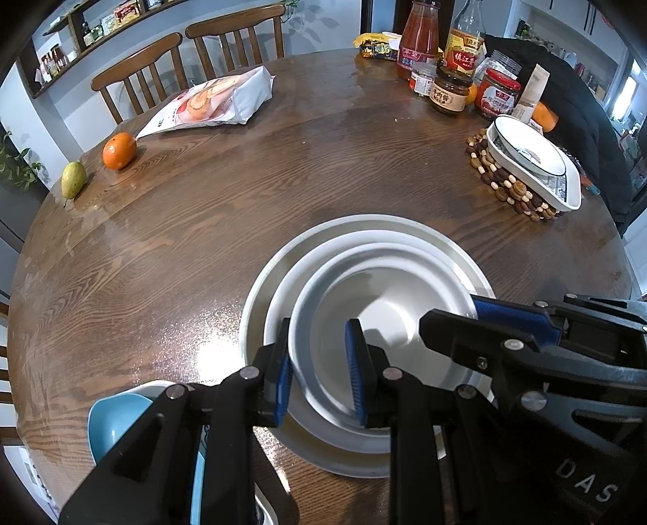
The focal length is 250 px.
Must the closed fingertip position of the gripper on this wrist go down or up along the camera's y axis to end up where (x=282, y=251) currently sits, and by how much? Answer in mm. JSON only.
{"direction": "up", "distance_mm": 41}

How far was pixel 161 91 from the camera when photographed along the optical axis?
69.9 cm

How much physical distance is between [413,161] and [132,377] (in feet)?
1.150

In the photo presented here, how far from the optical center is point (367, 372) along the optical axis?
0.259 feet

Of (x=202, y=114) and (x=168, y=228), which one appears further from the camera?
(x=202, y=114)

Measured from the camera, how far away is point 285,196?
0.224 metres

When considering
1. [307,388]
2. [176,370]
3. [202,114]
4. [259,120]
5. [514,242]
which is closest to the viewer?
[307,388]

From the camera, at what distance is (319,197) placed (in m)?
0.222

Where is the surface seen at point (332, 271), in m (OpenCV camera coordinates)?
(0.003, 0.003, 0.108)

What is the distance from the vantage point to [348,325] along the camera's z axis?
0.112 metres

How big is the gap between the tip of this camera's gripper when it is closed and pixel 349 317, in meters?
0.019

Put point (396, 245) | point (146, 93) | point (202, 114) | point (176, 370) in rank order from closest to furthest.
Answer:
1. point (396, 245)
2. point (176, 370)
3. point (202, 114)
4. point (146, 93)

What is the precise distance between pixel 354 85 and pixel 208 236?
1.129 feet

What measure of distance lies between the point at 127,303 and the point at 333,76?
1.533ft

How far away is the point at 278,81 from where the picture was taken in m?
0.352

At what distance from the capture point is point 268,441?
5.25 inches

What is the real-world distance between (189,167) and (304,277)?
0.774ft

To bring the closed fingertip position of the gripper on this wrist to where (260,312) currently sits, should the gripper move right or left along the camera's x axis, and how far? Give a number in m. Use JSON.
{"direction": "left", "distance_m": 0.032}

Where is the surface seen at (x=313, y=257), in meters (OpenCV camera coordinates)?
(-0.005, -0.003, 0.125)

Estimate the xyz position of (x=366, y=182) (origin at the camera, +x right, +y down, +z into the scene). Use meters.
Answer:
(0.041, -0.080, 0.231)

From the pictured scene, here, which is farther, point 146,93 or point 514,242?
point 146,93

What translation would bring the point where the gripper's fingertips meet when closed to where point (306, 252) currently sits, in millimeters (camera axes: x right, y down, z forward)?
(-10, -41, 3)

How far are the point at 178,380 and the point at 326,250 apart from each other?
150mm

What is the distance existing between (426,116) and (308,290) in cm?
33.5

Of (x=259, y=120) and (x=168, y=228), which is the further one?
(x=259, y=120)

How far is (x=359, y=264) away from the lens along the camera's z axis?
0.375 ft

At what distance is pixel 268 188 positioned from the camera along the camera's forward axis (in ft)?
0.751
